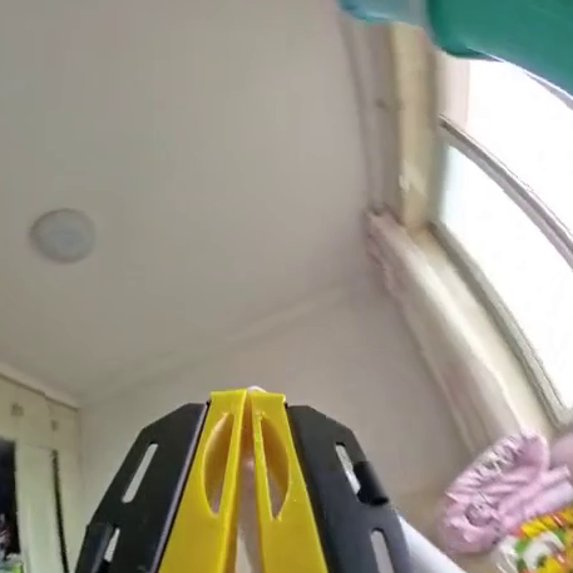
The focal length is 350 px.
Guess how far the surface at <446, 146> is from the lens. It's 227.0 cm away.
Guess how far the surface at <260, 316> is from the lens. It's 306.3 cm away.
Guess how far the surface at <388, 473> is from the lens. It's 228.1 cm away.
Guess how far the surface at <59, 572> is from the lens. It's 180.8 cm away.
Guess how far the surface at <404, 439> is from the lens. It's 244.4 cm away.
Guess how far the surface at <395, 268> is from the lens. It's 270.6 cm away.
